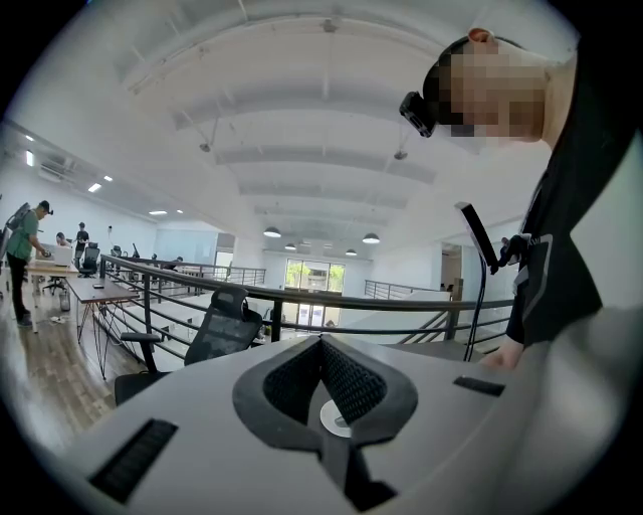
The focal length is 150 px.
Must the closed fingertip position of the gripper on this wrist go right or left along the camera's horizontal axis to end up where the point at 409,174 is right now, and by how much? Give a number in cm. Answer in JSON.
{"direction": "right", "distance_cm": 212.1}

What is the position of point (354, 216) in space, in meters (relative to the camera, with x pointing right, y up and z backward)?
(1.312, 1.691, -5.867)

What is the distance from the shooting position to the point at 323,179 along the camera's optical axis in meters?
4.119

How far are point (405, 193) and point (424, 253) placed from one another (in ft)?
6.260

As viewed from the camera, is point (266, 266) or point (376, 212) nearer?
point (376, 212)

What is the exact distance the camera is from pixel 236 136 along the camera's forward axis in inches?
99.45

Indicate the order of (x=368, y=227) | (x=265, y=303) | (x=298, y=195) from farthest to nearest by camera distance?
(x=265, y=303), (x=368, y=227), (x=298, y=195)

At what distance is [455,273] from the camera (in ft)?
13.888

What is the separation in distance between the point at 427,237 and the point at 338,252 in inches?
173.01

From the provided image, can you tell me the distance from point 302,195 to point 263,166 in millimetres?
1518

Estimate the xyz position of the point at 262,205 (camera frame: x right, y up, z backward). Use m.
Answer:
(-2.329, 2.132, -5.662)

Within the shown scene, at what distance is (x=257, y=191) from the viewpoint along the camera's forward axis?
15.458 feet

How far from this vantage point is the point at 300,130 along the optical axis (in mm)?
2469

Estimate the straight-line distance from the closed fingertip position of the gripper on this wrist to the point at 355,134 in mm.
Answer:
3453

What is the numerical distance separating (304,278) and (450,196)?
21.767 ft

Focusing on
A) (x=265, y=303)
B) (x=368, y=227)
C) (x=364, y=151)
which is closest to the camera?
(x=364, y=151)

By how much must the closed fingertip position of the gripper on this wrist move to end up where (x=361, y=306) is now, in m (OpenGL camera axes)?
(0.258, -0.261, -0.860)

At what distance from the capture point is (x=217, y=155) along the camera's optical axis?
299.9 centimetres

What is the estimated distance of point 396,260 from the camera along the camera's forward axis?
5.463 meters

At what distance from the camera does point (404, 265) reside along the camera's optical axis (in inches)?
194.85

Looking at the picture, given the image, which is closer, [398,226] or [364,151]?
[364,151]

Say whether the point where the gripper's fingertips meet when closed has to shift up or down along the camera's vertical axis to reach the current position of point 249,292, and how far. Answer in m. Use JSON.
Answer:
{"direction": "down", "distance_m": 0.164}

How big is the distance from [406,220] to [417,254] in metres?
1.197

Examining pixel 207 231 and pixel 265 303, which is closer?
pixel 207 231

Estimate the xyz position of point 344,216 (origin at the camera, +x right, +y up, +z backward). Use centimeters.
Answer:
(91.4, 169.5, -591.5)

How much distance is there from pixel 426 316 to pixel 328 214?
15.755 feet

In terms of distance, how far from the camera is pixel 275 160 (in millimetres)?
3206
